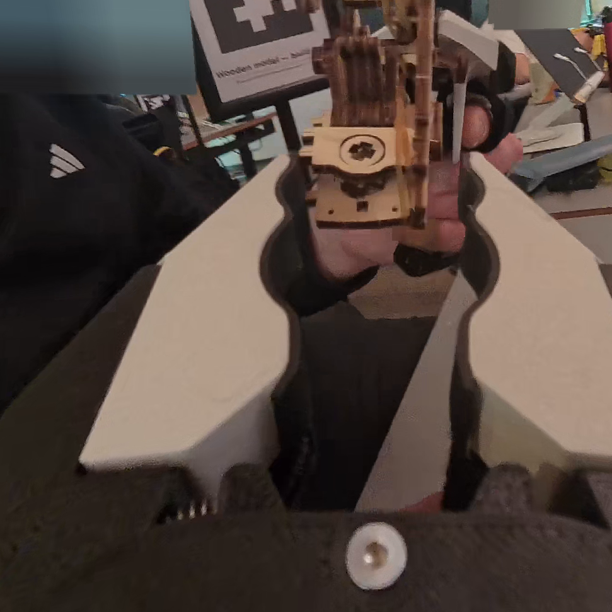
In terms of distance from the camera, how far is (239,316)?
0.085 m

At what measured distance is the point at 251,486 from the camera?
0.213ft

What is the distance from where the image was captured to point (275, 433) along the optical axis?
7.8cm

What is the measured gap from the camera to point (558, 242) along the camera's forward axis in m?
0.091

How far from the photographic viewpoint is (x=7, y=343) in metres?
0.297

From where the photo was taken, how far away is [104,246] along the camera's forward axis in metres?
0.356

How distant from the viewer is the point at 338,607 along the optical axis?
0.172 feet

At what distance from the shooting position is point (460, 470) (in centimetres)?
34.2
